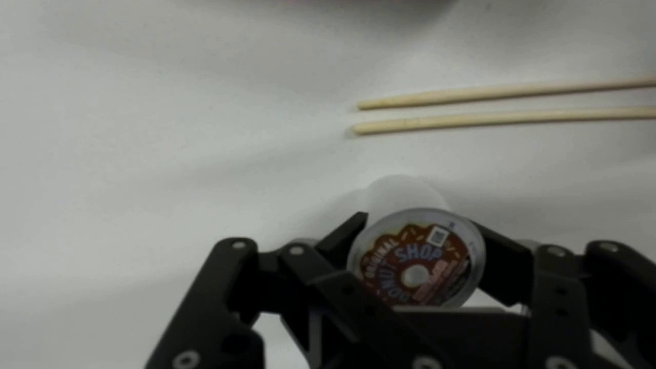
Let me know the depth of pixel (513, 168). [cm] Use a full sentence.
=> In camera coordinates, pixel (513, 168) has a depth of 18.0 cm.
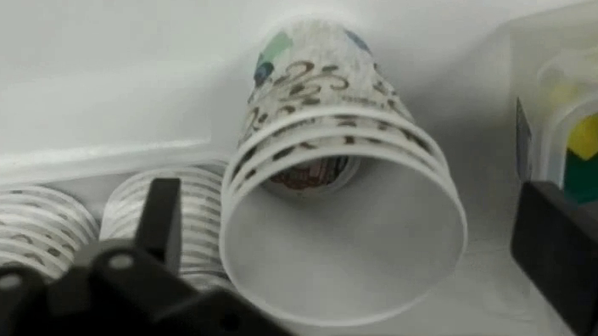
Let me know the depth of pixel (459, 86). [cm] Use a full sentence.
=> In camera coordinates, pixel (459, 86) has a depth of 35.3 cm.
